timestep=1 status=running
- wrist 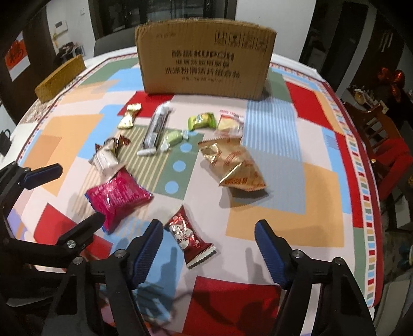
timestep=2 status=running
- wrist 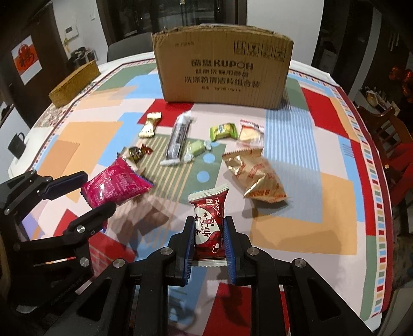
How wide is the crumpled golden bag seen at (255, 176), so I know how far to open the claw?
~42 millimeters
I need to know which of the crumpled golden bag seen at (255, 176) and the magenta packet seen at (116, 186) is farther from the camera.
the crumpled golden bag
